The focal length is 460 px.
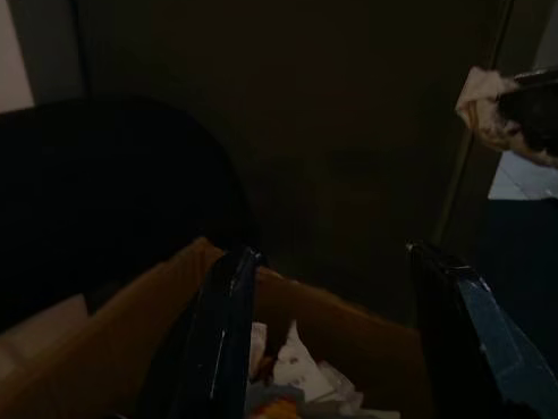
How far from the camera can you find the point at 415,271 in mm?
104

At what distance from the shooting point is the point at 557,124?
0.452ft

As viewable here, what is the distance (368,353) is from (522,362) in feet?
1.280

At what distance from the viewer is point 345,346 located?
44.6cm

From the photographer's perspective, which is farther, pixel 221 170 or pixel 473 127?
pixel 221 170

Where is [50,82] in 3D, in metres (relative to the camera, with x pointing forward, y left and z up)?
(0.459, 0.226, 0.126)

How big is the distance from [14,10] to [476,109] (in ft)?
1.327

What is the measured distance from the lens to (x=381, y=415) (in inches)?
14.84

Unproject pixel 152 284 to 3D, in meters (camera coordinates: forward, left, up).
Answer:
(0.439, 0.118, -0.070)

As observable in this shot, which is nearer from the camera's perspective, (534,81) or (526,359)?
(526,359)

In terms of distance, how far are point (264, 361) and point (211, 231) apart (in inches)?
6.22

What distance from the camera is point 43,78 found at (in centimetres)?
44.7

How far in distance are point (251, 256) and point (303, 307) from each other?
360 millimetres

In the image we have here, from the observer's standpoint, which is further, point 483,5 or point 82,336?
point 483,5

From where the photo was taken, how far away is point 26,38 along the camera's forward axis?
0.414 m

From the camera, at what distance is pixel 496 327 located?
2.83 inches

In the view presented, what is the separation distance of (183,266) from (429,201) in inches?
14.18

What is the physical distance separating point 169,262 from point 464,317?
41.0 centimetres

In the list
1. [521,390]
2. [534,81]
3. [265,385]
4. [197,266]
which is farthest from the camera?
[197,266]

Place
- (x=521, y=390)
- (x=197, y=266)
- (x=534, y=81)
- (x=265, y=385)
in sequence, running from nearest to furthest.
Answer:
(x=521, y=390) < (x=534, y=81) < (x=265, y=385) < (x=197, y=266)

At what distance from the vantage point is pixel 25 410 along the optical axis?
34.0cm

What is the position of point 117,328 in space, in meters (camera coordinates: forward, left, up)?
(0.410, 0.141, -0.104)

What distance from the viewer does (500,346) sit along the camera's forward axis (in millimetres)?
69
